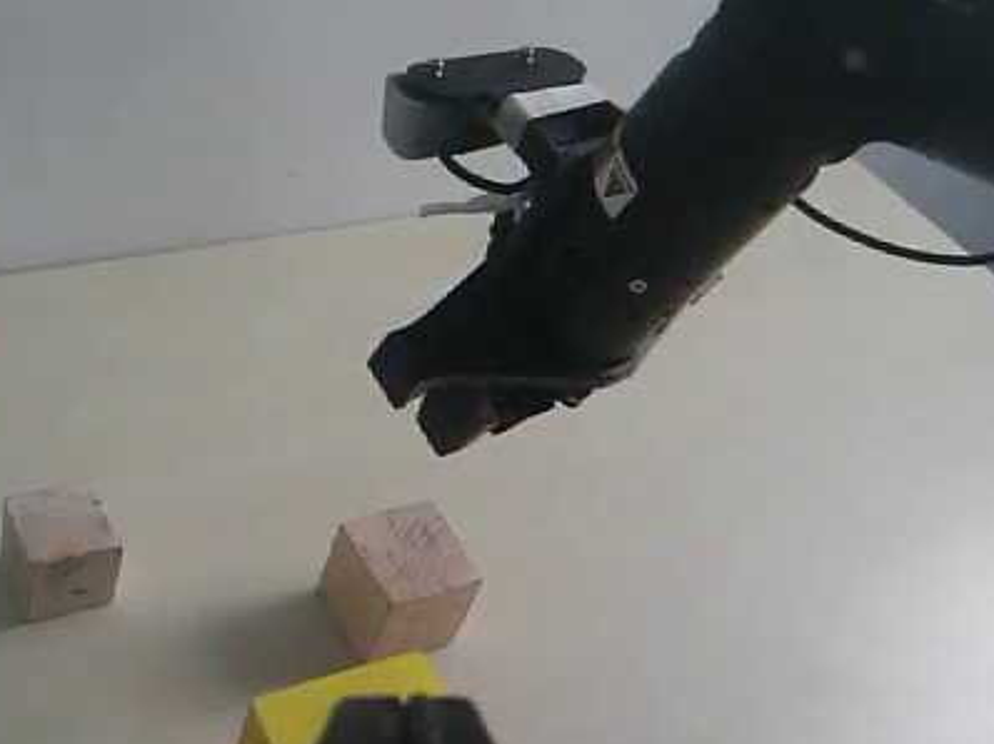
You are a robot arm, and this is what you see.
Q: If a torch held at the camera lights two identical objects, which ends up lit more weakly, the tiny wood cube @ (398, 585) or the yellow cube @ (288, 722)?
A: The tiny wood cube
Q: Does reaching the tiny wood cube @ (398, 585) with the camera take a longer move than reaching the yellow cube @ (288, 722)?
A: Yes
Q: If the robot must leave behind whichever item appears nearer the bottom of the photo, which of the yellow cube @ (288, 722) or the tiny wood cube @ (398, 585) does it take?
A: The tiny wood cube
